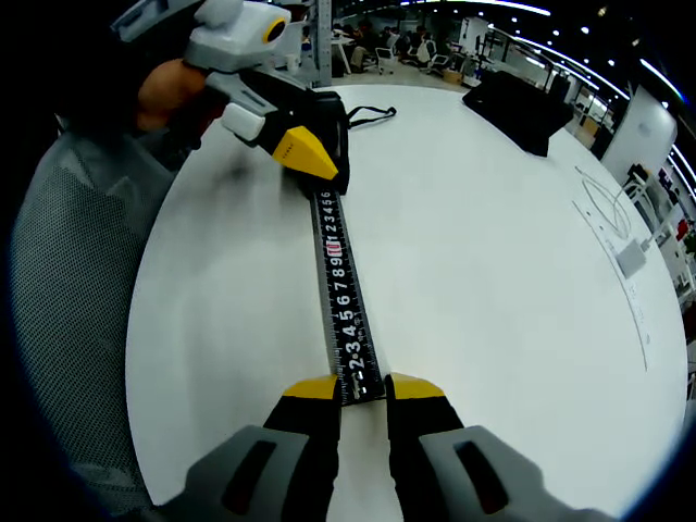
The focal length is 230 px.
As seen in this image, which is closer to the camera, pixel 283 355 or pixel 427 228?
pixel 283 355

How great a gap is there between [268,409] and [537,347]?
0.20 metres

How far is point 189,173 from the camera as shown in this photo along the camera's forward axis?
0.24 m

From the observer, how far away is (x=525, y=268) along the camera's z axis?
169 mm

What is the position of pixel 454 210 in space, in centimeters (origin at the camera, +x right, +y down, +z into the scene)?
(9.1, -5.4, 19.9)

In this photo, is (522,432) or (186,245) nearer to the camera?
(522,432)

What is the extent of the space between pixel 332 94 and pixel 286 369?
212mm

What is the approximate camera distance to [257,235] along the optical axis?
181 millimetres

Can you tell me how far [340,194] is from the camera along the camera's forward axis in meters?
0.20

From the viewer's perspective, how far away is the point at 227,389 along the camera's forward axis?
11.8cm

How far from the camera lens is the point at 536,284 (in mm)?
160

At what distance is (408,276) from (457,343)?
5.8 centimetres

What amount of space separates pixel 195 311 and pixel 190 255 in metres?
0.06

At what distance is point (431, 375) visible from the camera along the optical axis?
12.7cm

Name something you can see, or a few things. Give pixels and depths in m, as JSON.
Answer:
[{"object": "blade", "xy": [338, 295], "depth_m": 0.139}]

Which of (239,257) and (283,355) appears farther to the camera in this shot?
(239,257)

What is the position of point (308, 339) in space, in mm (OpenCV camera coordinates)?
(-30, 45, 139)

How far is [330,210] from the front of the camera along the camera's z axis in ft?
0.58
